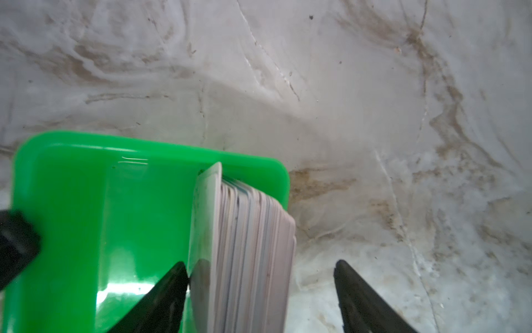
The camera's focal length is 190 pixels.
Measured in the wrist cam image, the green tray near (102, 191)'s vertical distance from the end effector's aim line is 2 centimeters up.
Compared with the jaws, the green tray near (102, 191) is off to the left.
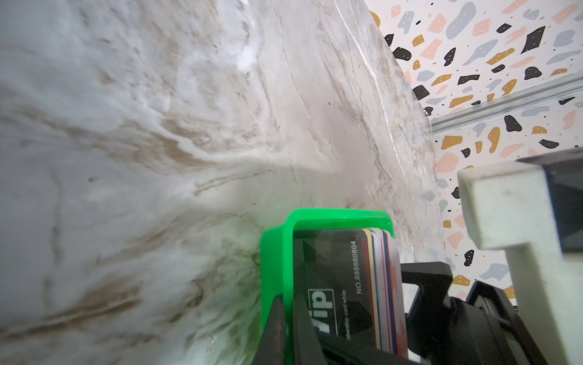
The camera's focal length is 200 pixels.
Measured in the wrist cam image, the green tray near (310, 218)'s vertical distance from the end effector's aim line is 3 centimeters up.
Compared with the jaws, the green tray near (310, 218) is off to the right.
